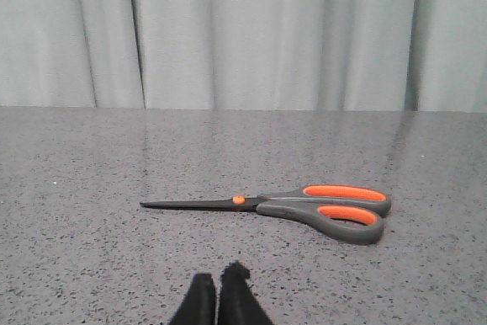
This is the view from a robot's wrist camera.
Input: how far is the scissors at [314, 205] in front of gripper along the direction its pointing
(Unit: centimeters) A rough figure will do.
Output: 20
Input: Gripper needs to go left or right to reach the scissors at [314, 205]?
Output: right
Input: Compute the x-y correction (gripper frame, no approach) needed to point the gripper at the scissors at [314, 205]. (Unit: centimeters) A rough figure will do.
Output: right 8, down 6
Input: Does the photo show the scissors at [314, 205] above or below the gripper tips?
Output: above
